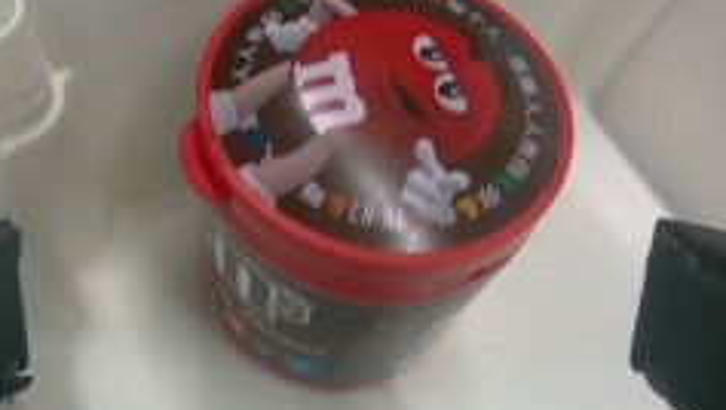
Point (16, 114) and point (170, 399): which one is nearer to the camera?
Point (16, 114) is nearer.
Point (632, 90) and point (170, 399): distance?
Best guess: 16.0cm.
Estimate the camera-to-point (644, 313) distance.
Maybe 9.5cm.
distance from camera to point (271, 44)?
About 11.4cm.
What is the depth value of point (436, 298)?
Approximately 11.2cm.
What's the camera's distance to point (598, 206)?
It's 20.5cm away.
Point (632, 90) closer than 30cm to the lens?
Yep
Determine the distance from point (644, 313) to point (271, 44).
About 7.1cm apart.
